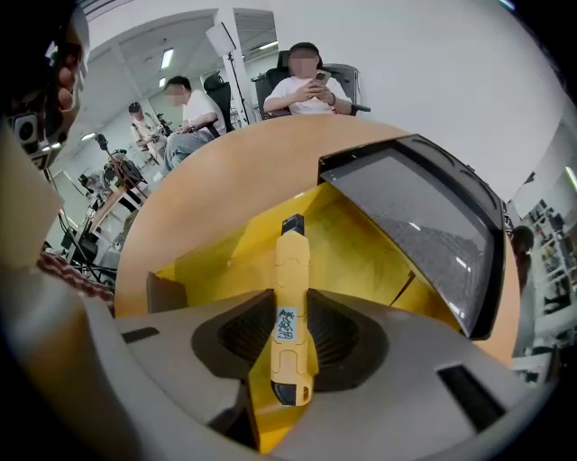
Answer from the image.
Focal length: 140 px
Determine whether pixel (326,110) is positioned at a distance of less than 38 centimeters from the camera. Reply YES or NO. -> NO
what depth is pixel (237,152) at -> That's 34.6 centimeters.
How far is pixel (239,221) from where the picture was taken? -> About 20.5 centimeters.
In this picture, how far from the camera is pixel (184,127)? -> Estimated at 92.0 centimeters.
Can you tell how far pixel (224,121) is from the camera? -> I'd say 115.6 centimeters.
